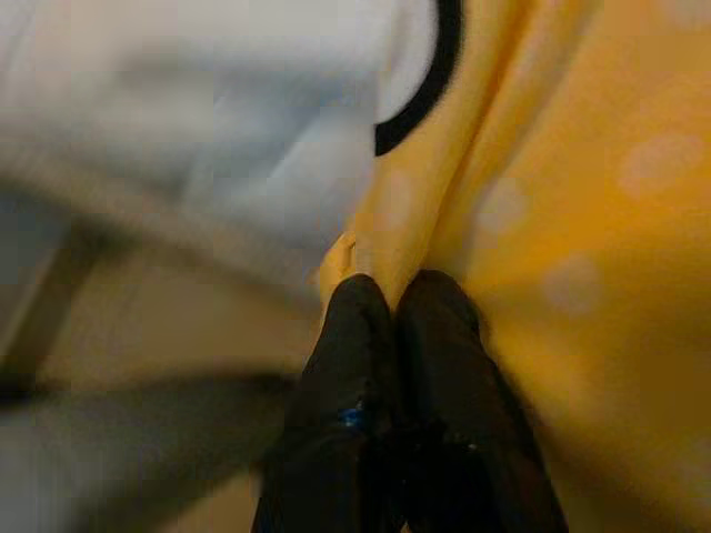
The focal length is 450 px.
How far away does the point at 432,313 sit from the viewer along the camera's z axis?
7.7 cm

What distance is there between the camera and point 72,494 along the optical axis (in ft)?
0.732

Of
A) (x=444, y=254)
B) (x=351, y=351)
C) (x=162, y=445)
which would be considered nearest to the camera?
(x=351, y=351)

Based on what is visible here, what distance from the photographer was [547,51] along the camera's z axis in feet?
0.237

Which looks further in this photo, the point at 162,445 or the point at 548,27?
the point at 162,445

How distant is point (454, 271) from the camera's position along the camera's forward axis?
0.297ft

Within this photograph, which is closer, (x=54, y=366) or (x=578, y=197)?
(x=578, y=197)

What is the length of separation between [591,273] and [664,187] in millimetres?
17

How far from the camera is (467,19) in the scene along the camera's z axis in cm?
7.6

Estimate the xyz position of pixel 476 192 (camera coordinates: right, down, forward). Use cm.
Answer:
(2.3, -1.3, 8.6)

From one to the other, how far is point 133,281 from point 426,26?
3.063 feet

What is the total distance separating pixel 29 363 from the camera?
958 mm

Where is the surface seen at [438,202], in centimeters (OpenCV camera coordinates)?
(1.6, -1.1, 8.5)

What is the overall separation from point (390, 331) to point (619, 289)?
3.7cm

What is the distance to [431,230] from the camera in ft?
0.288

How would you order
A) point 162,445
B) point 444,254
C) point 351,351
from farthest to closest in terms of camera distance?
point 162,445, point 444,254, point 351,351

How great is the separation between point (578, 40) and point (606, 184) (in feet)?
0.077

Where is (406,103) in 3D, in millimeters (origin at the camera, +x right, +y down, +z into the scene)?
(10, -32, 91)

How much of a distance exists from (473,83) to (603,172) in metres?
0.026

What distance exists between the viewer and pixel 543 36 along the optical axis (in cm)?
7.2

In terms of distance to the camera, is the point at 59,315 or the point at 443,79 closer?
the point at 443,79

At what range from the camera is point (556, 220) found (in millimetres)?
80
